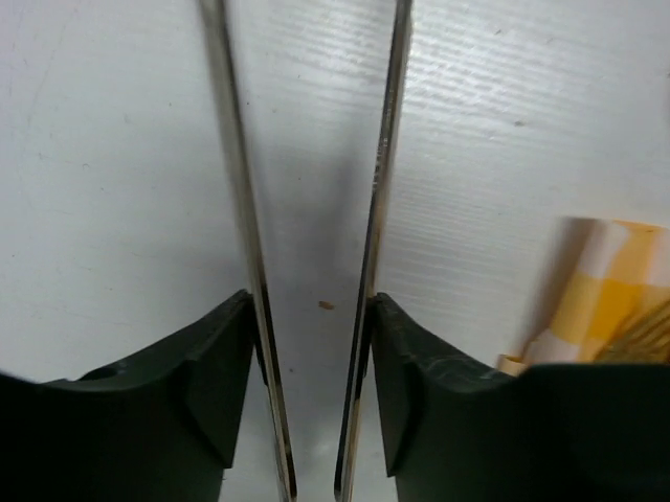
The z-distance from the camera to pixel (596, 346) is 161 mm.
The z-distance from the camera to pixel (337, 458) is 195 mm.
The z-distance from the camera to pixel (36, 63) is 150 mm.
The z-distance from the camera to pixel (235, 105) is 150 mm.
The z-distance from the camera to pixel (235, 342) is 120 mm.
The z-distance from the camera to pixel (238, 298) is 136 mm.
